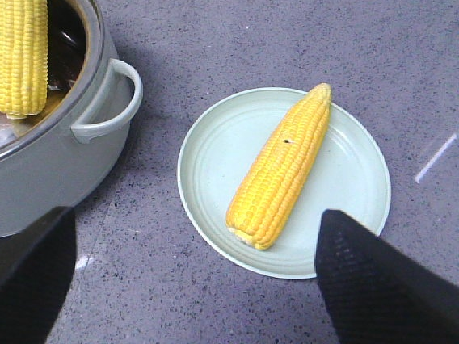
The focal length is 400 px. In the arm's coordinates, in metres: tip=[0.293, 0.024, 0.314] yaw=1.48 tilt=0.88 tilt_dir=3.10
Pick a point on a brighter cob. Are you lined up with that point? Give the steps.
Brighter cob: pixel (266, 198)
Going straight down, the gripper lands at: (212, 319)
Offset right in the image ≈ 0.046 m
Offset up in the image ≈ 0.089 m
Image right, in the arm's axes = (cos(yaw), sin(yaw)) = (cos(1.48), sin(1.48)) = (0.091, 0.996)
Image up, in the arm's axes = (-sin(yaw), cos(yaw)) = (-0.996, 0.091)
Move = offset right × image right + offset up × image up = 0.046 × (0.091, 0.996) + 0.089 × (-0.996, 0.091) = (-0.084, 0.054) m
New position = tip + move = (0.293, 0.024) + (-0.084, 0.054) = (0.209, 0.078) m
Distance to move = √((-0.084)² + 0.054²) = 0.100 m
Lined up (within 0.02 m)? 0.100 ≥ 0.02, so no
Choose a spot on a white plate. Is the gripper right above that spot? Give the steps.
White plate: pixel (348, 180)
Going straight down, the gripper lands at: (212, 319)
Offset right in the image ≈ 0.132 m
Offset up in the image ≈ 0.123 m
Image right, in the arm's axes = (cos(yaw), sin(yaw)) = (cos(1.48), sin(1.48)) = (0.091, 0.996)
Image up, in the arm's axes = (-sin(yaw), cos(yaw)) = (-0.996, 0.091)
Move = offset right × image right + offset up × image up = 0.132 × (0.091, 0.996) + 0.123 × (-0.996, 0.091) = (-0.110, 0.143) m
New position = tip + move = (0.293, 0.024) + (-0.110, 0.143) = (0.183, 0.167) m
Distance to move = √((-0.110)² + 0.143²) = 0.180 m
Lined up (within 0.02 m)? 0.180 ≥ 0.02, so no
